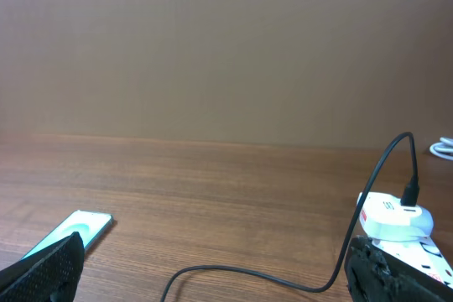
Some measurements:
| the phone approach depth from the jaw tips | 0.235 meters. |
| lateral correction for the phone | Left. |
